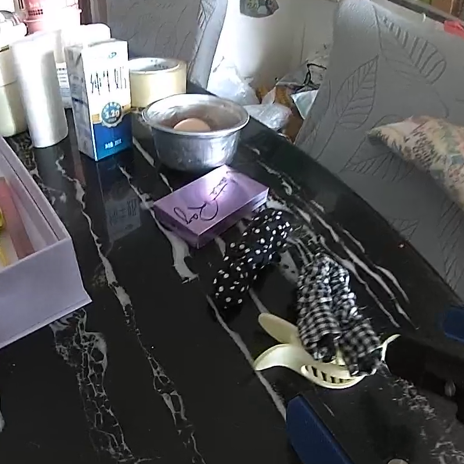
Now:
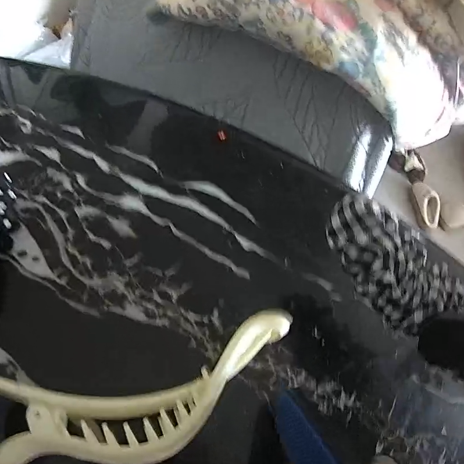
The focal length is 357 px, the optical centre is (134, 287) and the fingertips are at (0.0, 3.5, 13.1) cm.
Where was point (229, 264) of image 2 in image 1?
[390, 317]
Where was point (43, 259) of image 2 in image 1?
[297, 273]
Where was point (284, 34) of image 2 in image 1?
[454, 188]
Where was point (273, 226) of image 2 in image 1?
[416, 308]
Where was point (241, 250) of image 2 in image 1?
[397, 313]
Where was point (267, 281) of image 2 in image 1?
[406, 332]
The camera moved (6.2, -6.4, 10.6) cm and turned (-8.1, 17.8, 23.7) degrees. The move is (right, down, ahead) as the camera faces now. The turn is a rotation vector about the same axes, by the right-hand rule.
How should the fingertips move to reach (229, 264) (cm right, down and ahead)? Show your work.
Match in image 1: (390, 317)
Lens distortion: too large to triangulate
Depth by eye ≈ 15.0 cm
Right of the camera = (x - centre x) · depth / focal length = (229 - 134) · 15.0 / 357 = 4.0 cm
Down from the camera = (y - centre y) · depth / focal length = (264 - 287) · 15.0 / 357 = -1.0 cm
From the fingertips = (right, down, depth) - fingertips = (4.0, -1.0, 15.0) - (0.0, 3.5, 13.1) = (4.0, -4.5, 1.9) cm
If I closed now, would that point be between the fingertips? no
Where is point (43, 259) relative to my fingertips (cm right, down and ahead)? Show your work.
Match in image 1: (297, 273)
Lens distortion: too large to triangulate
Depth by eye ≈ 15.4 cm
Right of the camera = (x - centre x) · depth / focal length = (43 - 134) · 15.4 / 357 = -3.9 cm
Down from the camera = (y - centre y) · depth / focal length = (259 - 287) · 15.4 / 357 = -1.2 cm
From the fingertips = (right, down, depth) - fingertips = (-3.9, -1.2, 15.4) - (0.0, 3.5, 13.1) = (-3.9, -4.7, 2.3) cm
If I closed now, would that point be between the fingertips? no
